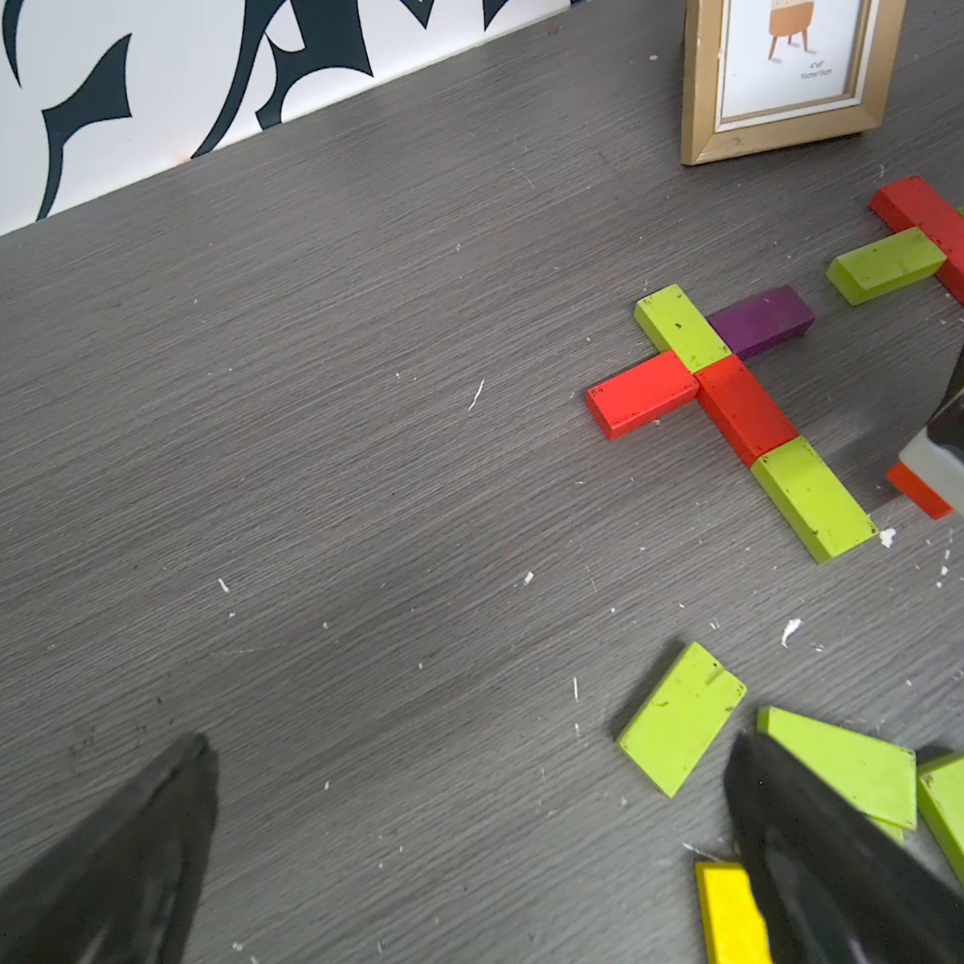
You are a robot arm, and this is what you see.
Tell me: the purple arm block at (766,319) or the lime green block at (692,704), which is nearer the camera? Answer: the lime green block
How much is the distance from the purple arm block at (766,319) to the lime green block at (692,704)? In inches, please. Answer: about 8.7 in
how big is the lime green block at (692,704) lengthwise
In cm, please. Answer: about 5.8 cm
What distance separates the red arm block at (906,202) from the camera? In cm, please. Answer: about 36.0 cm
